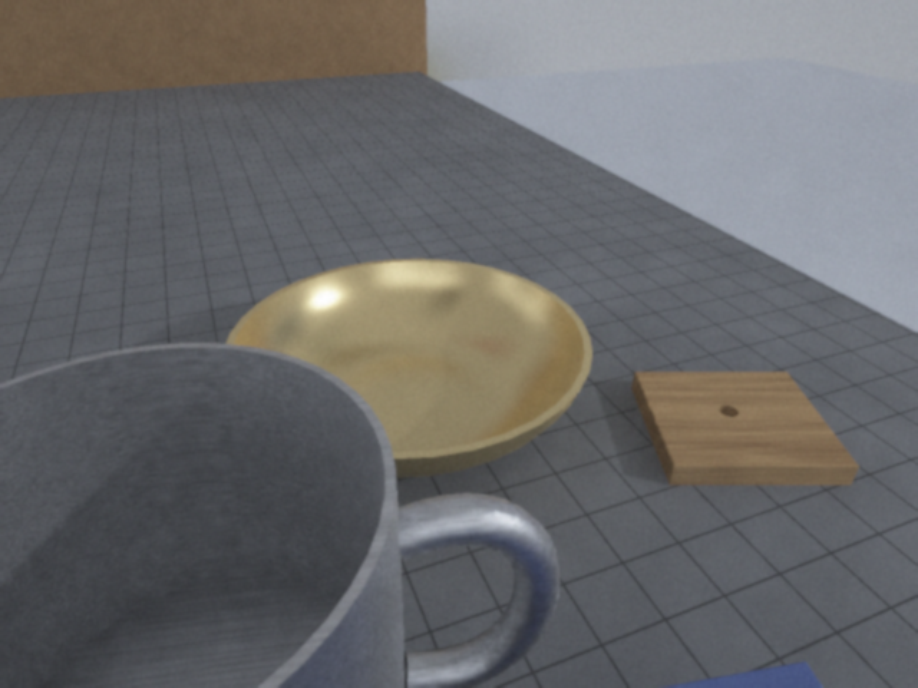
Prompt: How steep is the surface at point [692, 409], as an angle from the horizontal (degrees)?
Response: ~0 deg.

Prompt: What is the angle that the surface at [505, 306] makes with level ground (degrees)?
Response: ~56 deg.

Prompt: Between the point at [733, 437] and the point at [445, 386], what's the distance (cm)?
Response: ~11.6 centimeters.

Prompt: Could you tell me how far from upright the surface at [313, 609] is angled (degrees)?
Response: ~90 deg.

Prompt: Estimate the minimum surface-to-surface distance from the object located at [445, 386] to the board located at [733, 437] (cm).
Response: ~3.3 centimeters.

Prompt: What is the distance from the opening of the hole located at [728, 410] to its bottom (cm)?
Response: ~0.4 centimeters.

